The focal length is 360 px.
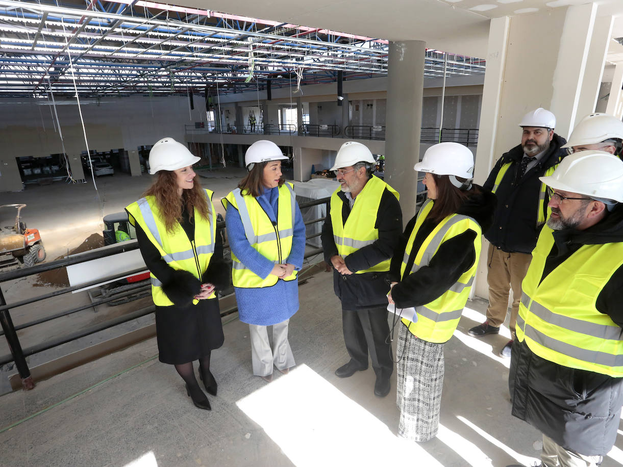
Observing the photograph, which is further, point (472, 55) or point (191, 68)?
point (191, 68)

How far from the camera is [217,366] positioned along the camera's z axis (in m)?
2.95

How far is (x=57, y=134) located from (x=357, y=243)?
2651 centimetres

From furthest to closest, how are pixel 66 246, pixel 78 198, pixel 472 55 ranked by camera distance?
pixel 78 198 → pixel 66 246 → pixel 472 55

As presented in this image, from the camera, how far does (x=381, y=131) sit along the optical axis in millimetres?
21041

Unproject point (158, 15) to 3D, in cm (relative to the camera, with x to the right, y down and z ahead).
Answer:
(-287, -411, 688)

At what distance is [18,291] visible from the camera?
10305 mm

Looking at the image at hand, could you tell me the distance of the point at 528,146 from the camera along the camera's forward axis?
270 centimetres

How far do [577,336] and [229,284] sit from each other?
6.37 ft

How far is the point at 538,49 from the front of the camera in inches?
123

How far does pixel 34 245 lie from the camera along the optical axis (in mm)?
11186

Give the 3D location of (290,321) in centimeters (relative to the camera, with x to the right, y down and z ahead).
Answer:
(-21, 87, 359)

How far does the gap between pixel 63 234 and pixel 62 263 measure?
14.3m

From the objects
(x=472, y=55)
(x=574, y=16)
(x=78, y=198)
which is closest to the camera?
(x=574, y=16)

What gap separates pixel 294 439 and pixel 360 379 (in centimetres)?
71

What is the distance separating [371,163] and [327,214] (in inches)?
20.4

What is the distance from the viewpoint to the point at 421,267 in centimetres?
187

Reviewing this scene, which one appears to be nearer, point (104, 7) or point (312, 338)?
point (312, 338)

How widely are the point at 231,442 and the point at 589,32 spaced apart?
13.4 feet

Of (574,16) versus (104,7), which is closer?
(574,16)

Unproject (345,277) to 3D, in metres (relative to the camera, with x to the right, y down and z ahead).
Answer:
(0.24, 0.30, 2.48)

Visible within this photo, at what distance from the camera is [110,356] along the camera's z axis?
306cm

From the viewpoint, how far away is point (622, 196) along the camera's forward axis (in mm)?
1369
